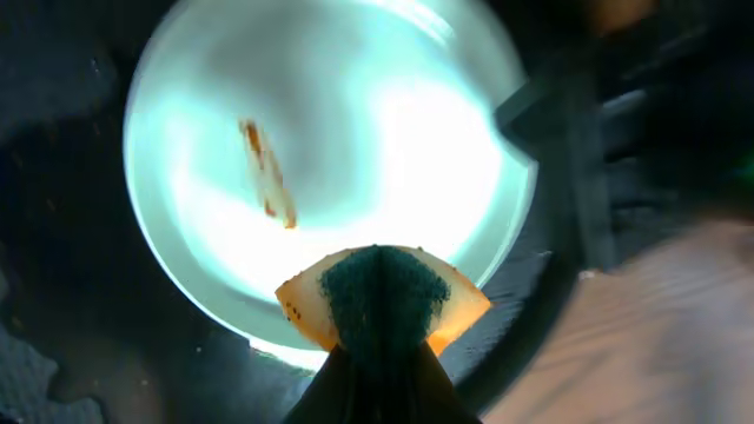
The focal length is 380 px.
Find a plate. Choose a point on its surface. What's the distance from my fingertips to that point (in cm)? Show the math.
Where the fingertips would meet: pixel (375, 348), depth ≈ 9.5 cm
Plate: pixel (343, 131), depth ≈ 19.0 cm
Forward = object depth - fingertip depth = 19.0 - 9.5 = 9.5 cm
Right of the fingertips ≈ -1.7 cm
Down from the fingertips ≈ -7.4 cm
Straight-line distance = √(forward² + right² + down²) = √(9.5² + (-1.7)² + (-7.4)²) = 12.2 cm
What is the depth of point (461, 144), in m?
0.209
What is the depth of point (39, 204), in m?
0.161
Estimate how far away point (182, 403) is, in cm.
19.7
